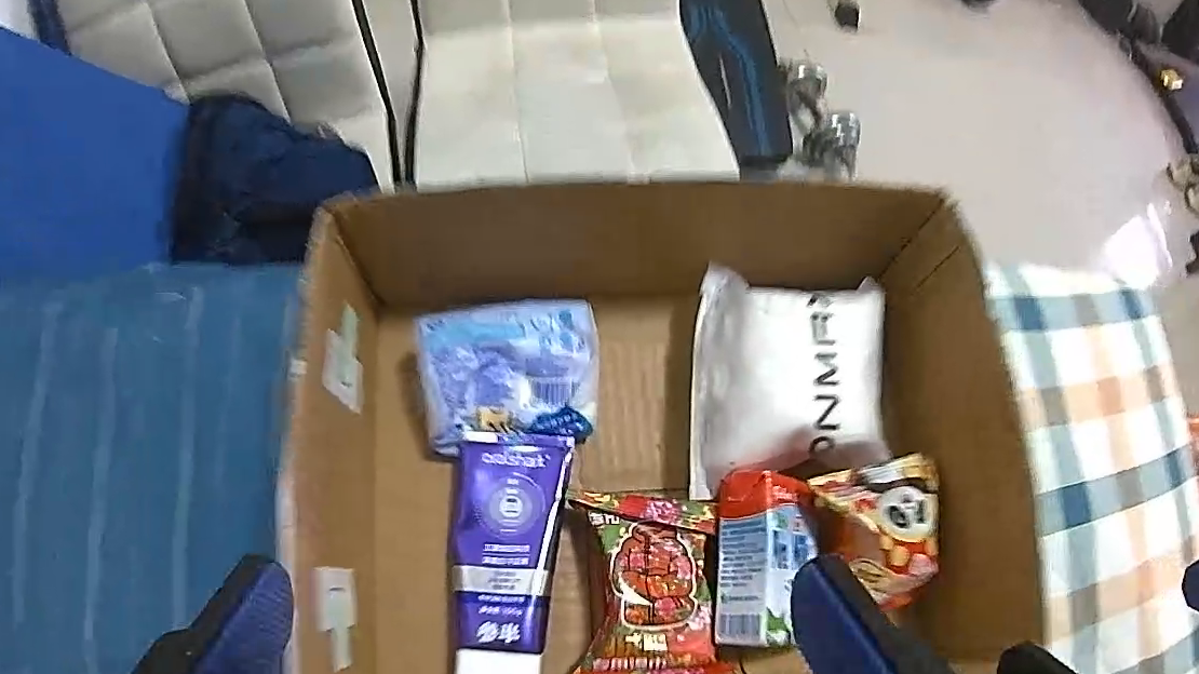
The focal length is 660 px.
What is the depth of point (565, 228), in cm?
37.8
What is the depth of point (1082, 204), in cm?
139.7
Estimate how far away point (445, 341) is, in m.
0.414
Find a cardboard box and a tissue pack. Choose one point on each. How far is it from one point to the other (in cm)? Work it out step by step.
Cardboard box: at (1005, 394), depth ≈ 28.8 cm
Tissue pack: at (508, 373), depth ≈ 40.3 cm
Gap in the image plane ≈ 26.6 cm
Depth gap = 40.3 - 28.8 = 11.5 cm
Total distance = √(gap in the image plane² + depth gap²) = √(26.6² + 11.5²) = 29.0 cm
